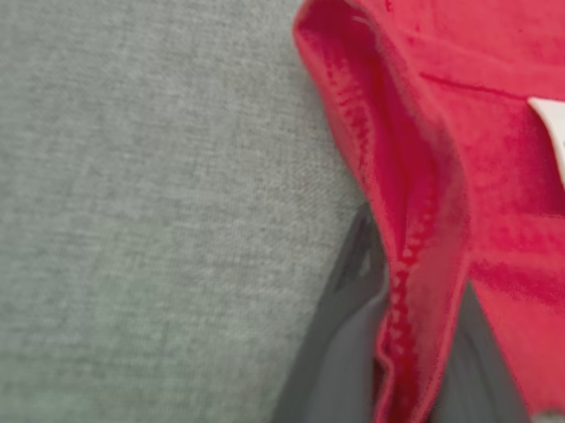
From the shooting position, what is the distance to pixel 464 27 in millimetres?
120

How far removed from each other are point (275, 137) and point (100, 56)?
0.043 metres

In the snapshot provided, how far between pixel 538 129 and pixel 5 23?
12.1 cm

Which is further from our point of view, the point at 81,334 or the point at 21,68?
the point at 21,68

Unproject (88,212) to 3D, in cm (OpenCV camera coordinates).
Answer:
(-3.4, 0.0, 9.9)

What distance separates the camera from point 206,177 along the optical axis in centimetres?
10.1

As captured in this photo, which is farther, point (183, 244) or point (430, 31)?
point (430, 31)

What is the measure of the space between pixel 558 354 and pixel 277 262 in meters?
0.054

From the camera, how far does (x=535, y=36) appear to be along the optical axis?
0.389 feet

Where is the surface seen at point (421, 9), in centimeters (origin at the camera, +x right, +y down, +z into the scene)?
(3.6, -5.4, 12.3)

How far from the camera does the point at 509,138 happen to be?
0.100 metres

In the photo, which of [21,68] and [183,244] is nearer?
[183,244]

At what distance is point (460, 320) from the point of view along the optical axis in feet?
0.229

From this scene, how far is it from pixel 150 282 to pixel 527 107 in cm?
8.6

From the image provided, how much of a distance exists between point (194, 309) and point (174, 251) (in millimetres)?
11

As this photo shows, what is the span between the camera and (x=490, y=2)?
12.6 cm

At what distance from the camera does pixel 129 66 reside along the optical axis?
0.115m

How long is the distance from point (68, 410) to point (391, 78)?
0.080 metres

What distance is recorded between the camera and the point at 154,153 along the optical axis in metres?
0.104

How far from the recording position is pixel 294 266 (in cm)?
9.2

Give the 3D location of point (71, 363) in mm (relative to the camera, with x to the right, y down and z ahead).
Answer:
(-32, 24, 87)
